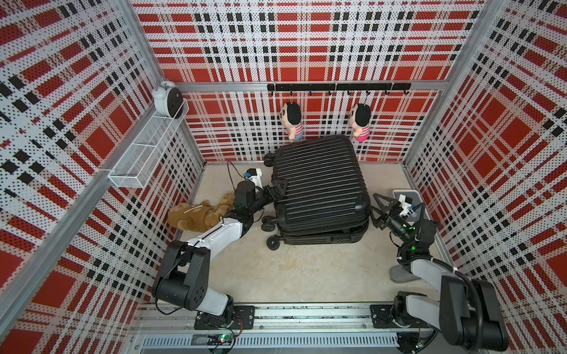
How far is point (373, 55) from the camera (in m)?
0.84
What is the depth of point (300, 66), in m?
0.87
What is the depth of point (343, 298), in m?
0.80
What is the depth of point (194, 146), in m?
1.16
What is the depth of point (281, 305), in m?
0.78
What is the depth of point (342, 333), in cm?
72.6
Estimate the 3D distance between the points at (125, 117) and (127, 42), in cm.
25.8
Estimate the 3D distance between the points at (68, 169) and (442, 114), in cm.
134.7
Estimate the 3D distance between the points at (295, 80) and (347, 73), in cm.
21.7
